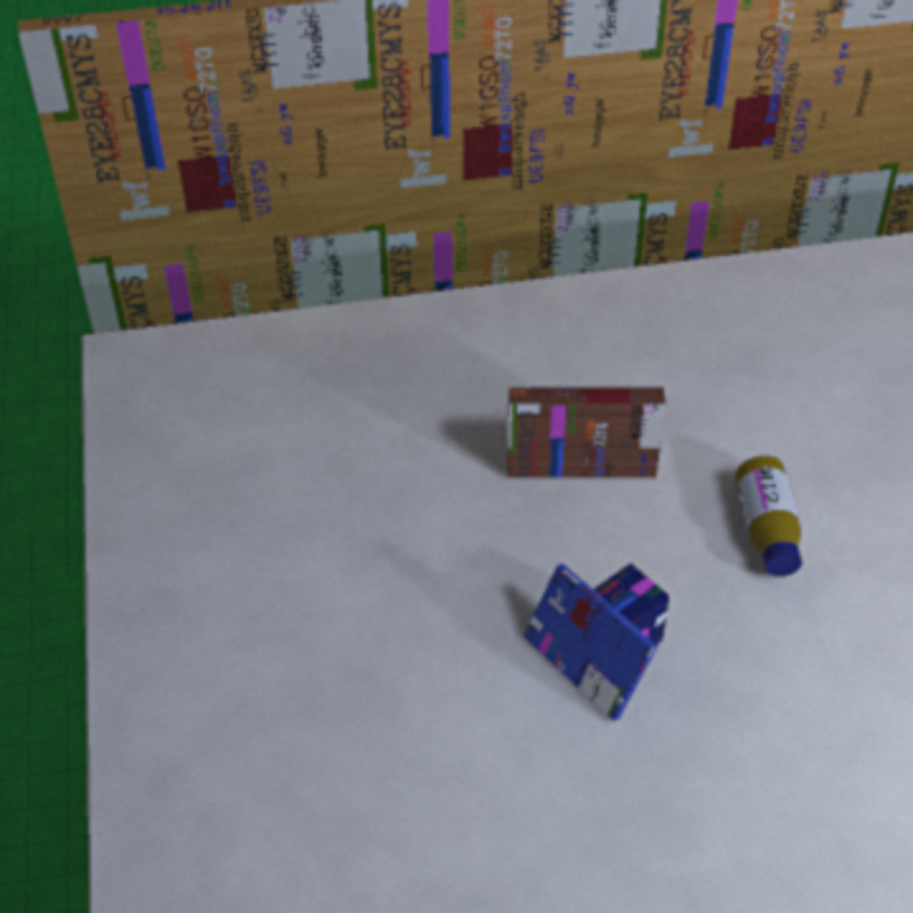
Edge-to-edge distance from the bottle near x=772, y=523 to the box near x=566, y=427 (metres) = 0.065
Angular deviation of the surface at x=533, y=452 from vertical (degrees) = 0
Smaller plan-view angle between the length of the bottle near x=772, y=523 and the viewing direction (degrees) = 3
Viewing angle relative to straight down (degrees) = 43
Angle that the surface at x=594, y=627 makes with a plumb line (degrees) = 28
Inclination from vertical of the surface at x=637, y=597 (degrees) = 89
